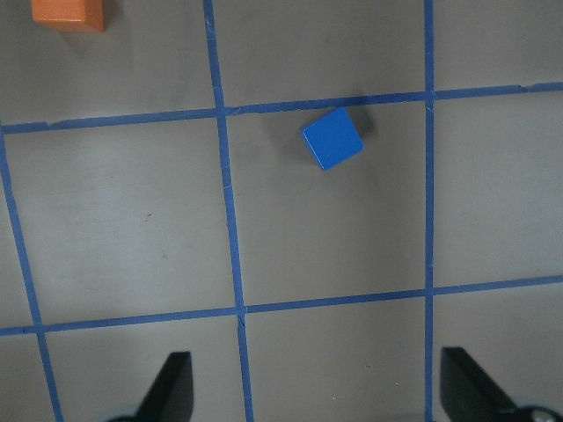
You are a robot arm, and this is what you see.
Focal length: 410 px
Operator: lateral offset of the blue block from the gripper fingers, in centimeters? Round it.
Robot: Compared with the fingertips, the blue block sits off to the side by 4 centimeters to the right.
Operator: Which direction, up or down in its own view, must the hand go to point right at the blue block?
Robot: In this camera frame, the fingers aim at the blue block once they move up.
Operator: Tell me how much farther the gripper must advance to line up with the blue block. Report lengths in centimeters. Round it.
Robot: For the fingertips to be even with the blue block, the arm must advance 27 centimeters.
